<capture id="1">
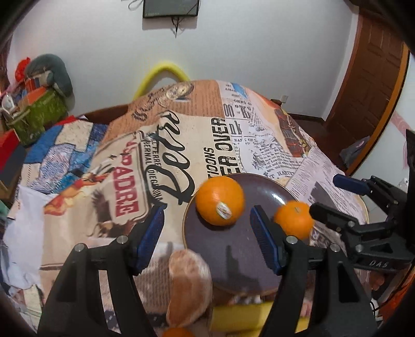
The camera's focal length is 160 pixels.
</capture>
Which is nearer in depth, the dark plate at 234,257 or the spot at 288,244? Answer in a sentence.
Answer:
From the camera's viewpoint, the closer of the dark plate at 234,257 and the spot at 288,244 is the spot at 288,244.
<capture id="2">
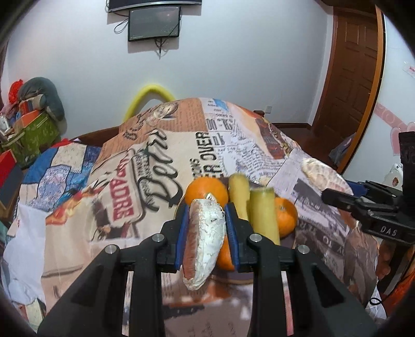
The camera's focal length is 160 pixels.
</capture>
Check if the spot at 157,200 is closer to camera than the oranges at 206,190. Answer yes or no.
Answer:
No
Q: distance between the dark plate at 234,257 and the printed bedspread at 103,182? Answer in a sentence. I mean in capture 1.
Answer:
A straight line from the dark plate at 234,257 to the printed bedspread at 103,182 would be 9 inches long.
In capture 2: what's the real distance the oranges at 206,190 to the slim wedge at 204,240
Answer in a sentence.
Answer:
The straight-line distance between the oranges at 206,190 and the slim wedge at 204,240 is 5 inches.
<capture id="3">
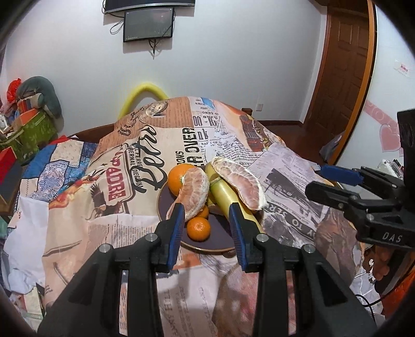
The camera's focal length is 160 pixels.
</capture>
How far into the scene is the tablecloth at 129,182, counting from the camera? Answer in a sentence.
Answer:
The range from the camera to the tablecloth at 129,182 is 12 inches.
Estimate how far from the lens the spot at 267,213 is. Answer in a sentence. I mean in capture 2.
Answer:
Along the camera's viewing axis, the spot at 267,213 is 7 inches out.
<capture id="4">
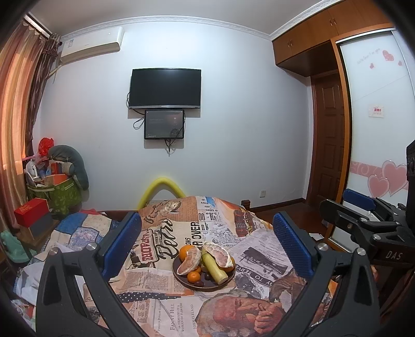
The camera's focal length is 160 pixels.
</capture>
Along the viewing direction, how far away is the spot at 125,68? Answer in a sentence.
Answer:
The distance between the camera and the spot at 125,68 comes out to 52 inches.
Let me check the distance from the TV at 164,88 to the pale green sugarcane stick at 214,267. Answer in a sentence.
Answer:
The Euclidean distance from the TV at 164,88 to the pale green sugarcane stick at 214,267 measures 61 inches.
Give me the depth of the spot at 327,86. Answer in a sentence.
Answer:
The camera is separated from the spot at 327,86 by 61 inches.
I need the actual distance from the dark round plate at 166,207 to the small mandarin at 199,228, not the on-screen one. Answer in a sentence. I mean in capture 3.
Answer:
The real-world distance between the dark round plate at 166,207 and the small mandarin at 199,228 is approximately 3 inches.
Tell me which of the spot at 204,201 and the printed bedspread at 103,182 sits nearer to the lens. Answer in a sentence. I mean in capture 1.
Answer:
Between the spot at 204,201 and the printed bedspread at 103,182, the one that comes first in depth is the spot at 204,201.
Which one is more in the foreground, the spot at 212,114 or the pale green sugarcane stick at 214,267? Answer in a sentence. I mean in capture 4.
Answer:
Checking the spot at 212,114 against the pale green sugarcane stick at 214,267, the one with less depth is the pale green sugarcane stick at 214,267.
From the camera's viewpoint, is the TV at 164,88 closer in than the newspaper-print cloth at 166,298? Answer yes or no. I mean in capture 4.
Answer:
No
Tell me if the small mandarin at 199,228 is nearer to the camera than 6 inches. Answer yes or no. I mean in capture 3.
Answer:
No
